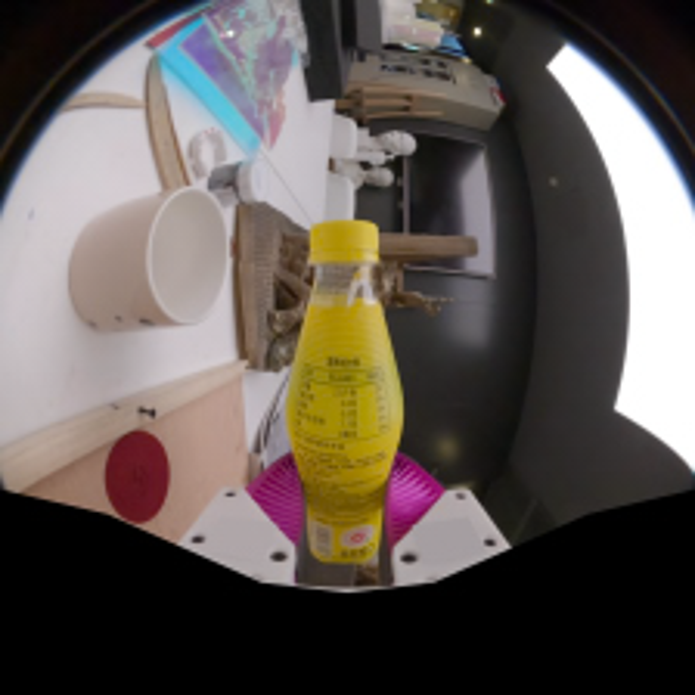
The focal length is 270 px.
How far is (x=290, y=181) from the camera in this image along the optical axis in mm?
537

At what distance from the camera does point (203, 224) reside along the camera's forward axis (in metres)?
0.153

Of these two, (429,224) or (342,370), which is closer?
(342,370)

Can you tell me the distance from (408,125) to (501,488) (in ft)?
14.306

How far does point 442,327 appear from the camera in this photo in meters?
2.454

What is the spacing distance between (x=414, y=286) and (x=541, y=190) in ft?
6.222

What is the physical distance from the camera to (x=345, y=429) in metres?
0.101

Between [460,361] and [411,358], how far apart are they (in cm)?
50.9

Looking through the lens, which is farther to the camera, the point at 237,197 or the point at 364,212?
the point at 364,212

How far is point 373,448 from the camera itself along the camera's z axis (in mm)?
105

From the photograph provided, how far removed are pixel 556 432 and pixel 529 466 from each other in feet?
1.914

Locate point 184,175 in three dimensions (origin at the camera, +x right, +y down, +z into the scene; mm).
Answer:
(-161, -169, 188)

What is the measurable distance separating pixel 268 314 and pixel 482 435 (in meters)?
2.932

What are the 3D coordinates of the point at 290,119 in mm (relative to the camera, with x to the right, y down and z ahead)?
(-133, -524, 445)

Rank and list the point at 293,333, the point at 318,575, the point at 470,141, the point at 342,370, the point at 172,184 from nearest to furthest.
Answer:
the point at 342,370, the point at 172,184, the point at 293,333, the point at 318,575, the point at 470,141

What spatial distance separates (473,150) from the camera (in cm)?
202.7

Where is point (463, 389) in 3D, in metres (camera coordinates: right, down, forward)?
(1.169, 0.430, 2.546)

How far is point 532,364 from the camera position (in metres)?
2.436

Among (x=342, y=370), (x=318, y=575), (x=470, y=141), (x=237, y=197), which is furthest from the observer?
(x=470, y=141)

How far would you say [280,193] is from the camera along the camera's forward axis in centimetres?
48.8

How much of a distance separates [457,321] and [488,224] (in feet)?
3.346

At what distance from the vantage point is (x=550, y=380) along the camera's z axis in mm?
2087
